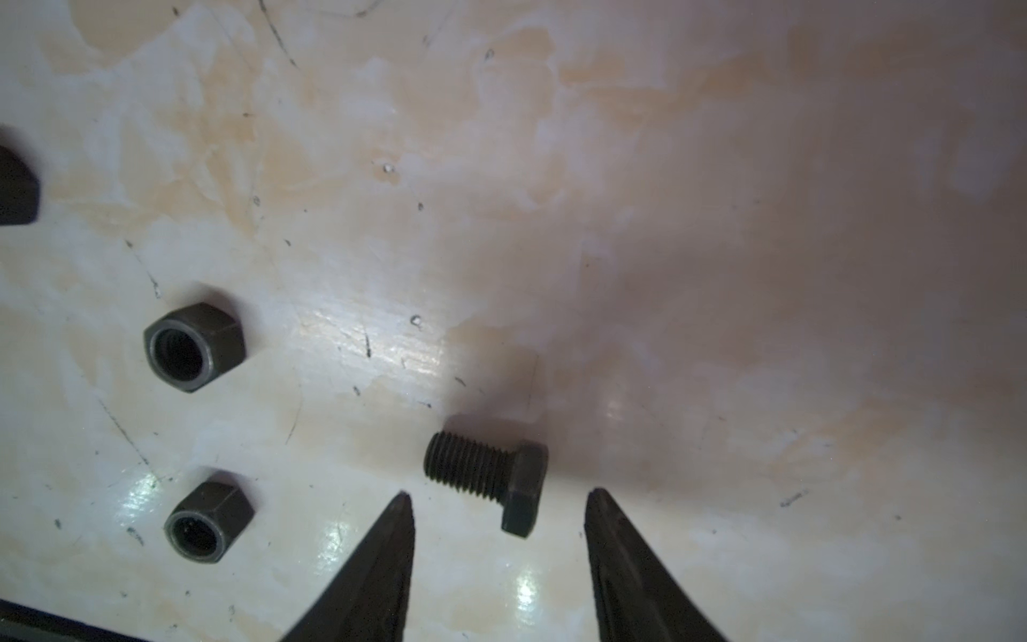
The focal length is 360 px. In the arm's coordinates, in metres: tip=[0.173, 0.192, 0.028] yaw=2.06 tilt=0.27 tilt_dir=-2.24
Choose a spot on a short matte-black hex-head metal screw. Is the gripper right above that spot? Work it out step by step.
Short matte-black hex-head metal screw: at (478, 470)
Where the gripper would land: (496, 510)
Error right in the picture: about -0.005 m
Error up in the picture: about 0.008 m
Picture right, in the arm's axes = (cos(yaw), sin(yaw)) = (cos(2.06), sin(2.06)) = (-0.470, 0.883)
Picture up, in the arm's axes = (-sin(yaw), cos(yaw)) = (-0.883, -0.470)
Move = error right * picture right + error up * picture up = -0.005 * (-0.470, 0.883) + 0.008 * (-0.883, -0.470) = (-0.005, -0.008) m
Target = tip + move = (0.173, 0.192) + (-0.005, -0.008) = (0.168, 0.184) m
Length of the move = sqrt((-0.005)^2 + (-0.008)^2) = 0.009 m
Lined up (within 0.02 m)? 0.009 < 0.02, so yes
